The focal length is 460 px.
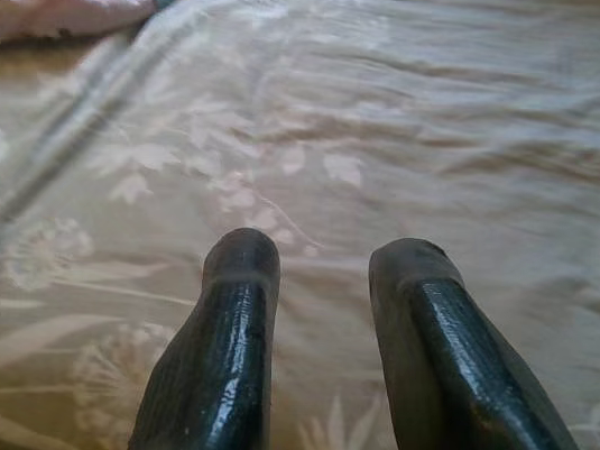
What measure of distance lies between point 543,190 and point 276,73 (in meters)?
0.27

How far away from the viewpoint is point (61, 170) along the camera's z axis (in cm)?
36.4

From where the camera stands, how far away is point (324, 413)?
26.9cm

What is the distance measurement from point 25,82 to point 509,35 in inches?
20.14

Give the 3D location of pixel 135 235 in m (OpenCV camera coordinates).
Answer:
(-0.122, 0.008, 0.330)

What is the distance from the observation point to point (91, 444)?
0.27m

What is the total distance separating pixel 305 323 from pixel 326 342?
18 mm

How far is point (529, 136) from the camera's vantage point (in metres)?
0.41

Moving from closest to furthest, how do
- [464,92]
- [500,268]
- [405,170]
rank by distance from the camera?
[500,268]
[405,170]
[464,92]

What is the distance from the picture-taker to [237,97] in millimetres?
429

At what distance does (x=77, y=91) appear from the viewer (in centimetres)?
42.0

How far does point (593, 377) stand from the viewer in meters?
0.28

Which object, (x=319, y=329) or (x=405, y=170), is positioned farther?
(x=405, y=170)

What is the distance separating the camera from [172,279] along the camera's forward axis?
311mm

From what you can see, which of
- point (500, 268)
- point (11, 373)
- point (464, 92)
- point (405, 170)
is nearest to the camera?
point (11, 373)

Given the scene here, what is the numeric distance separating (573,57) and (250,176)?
0.39 m

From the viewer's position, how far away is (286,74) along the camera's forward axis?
1.490 feet

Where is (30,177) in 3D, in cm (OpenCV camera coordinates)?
(-21.6, -3.8, 35.6)

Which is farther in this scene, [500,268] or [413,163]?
[413,163]

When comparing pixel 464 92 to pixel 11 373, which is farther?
pixel 464 92

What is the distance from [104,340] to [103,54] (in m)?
0.31

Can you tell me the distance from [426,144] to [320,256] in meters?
0.15

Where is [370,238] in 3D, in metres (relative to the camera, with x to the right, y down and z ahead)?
(0.051, 0.010, 0.338)
